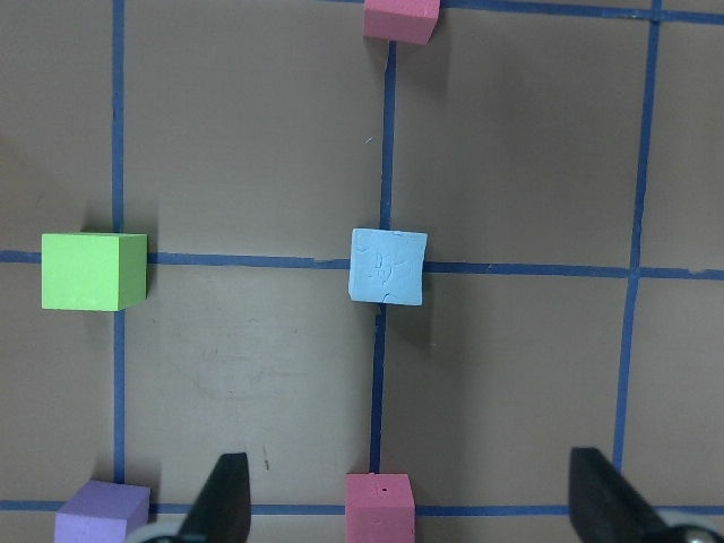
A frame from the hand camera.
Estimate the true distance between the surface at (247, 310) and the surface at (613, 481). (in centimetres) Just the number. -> 40.1
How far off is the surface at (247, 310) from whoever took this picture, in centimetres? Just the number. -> 48.7
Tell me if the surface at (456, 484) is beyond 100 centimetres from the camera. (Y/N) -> N
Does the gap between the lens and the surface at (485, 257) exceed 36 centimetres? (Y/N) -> Y
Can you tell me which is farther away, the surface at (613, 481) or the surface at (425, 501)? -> surface at (425, 501)
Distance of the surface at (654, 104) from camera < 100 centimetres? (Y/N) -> Y
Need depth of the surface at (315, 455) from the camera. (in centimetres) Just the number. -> 50.3
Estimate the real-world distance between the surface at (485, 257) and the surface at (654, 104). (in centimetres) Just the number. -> 21.2
